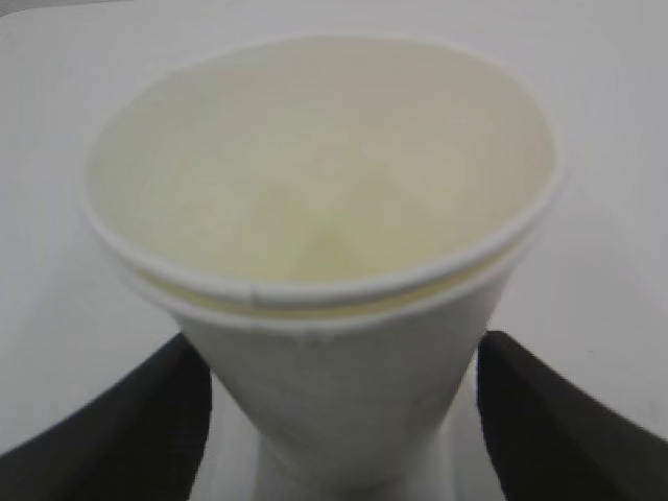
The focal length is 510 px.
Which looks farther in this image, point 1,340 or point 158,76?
point 158,76

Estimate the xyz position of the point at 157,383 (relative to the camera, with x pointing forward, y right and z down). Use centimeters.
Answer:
(9.3, -3.2, 2.7)

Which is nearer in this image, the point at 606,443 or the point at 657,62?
the point at 606,443

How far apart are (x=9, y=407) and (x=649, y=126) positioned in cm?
25.7

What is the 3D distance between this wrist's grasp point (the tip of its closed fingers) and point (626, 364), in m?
0.083

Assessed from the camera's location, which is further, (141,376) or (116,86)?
(116,86)

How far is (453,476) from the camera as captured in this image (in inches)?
5.07

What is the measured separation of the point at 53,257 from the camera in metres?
0.195

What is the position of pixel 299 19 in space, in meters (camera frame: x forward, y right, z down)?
(0.329, -0.023, -0.137)

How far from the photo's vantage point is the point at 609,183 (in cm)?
19.7

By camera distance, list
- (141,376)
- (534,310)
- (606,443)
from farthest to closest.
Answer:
(534,310)
(141,376)
(606,443)

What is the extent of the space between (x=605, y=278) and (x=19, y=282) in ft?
0.664

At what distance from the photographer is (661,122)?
0.220 m

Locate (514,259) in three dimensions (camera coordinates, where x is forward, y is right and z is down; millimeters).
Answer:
(170, 59, 8)

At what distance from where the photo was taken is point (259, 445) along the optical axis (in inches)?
5.43

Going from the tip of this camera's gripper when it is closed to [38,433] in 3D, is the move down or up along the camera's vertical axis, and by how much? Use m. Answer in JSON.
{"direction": "down", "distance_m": 0.025}

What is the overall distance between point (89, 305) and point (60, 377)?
0.027 metres

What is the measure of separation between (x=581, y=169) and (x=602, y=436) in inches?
5.97

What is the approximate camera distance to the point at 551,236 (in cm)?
18.1

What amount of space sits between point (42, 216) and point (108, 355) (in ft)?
0.274

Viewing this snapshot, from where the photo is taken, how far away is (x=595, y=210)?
0.187 metres

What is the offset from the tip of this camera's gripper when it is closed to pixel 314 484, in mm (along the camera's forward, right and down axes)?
(8, -7, 31)

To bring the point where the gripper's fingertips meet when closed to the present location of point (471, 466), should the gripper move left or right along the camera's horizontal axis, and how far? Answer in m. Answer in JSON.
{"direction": "right", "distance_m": 0.032}

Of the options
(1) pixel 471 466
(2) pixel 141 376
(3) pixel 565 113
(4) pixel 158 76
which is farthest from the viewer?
(4) pixel 158 76

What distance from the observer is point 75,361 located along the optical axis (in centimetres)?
16.2

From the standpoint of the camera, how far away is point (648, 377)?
14.2 centimetres
